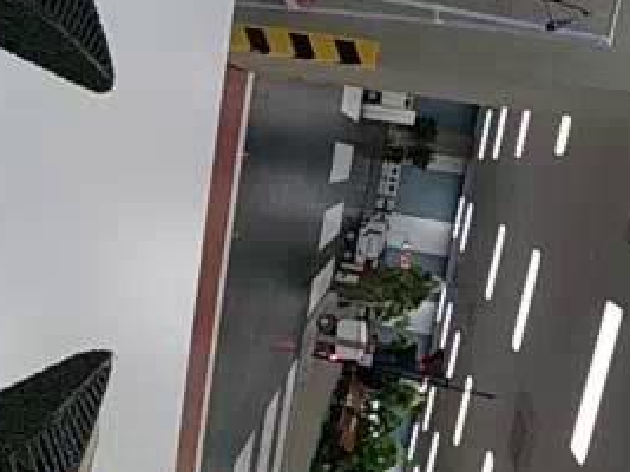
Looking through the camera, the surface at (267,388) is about 17.0 ft away.
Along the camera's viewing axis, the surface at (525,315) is 20.3 ft out.
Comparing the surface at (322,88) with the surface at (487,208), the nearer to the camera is the surface at (322,88).
